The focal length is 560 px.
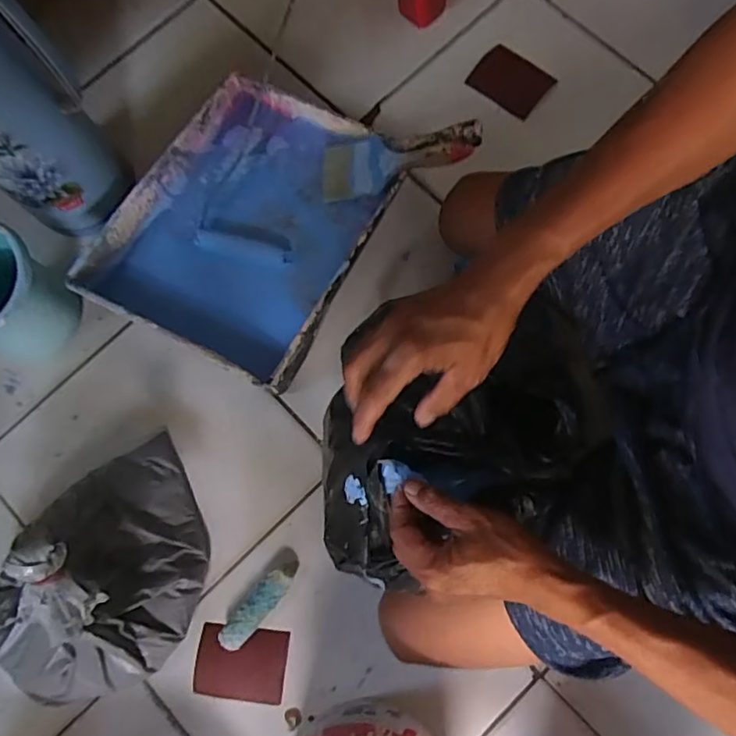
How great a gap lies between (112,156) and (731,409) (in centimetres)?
72.8

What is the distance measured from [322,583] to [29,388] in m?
0.428

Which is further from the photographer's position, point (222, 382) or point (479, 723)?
point (222, 382)

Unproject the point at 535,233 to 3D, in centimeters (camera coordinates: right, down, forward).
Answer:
(10.6, -8.2, 34.7)

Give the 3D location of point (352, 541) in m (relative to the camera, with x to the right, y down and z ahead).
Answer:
(-0.011, 0.146, 0.458)

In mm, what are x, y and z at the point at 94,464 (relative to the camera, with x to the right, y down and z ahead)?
(-318, 119, 686)

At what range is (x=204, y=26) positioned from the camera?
0.815 m

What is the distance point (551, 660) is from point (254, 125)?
0.697 metres

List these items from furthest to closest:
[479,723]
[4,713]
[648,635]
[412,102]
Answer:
[412,102], [4,713], [479,723], [648,635]

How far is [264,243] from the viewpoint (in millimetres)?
703

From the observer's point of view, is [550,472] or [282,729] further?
[282,729]

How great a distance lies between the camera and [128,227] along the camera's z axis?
2.309 feet

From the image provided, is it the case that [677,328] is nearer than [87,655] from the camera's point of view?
Yes

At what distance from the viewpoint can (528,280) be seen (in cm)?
35.0

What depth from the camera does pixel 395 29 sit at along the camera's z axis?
817 mm

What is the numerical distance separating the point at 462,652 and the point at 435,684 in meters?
0.118

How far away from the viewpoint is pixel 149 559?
0.610 metres

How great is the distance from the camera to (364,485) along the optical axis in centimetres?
44.4

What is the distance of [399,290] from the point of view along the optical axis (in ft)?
2.312

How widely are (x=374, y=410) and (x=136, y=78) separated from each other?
683mm

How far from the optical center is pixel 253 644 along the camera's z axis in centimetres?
61.0

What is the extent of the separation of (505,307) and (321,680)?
468 millimetres

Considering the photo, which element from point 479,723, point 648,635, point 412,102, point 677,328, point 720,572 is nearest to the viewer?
point 648,635
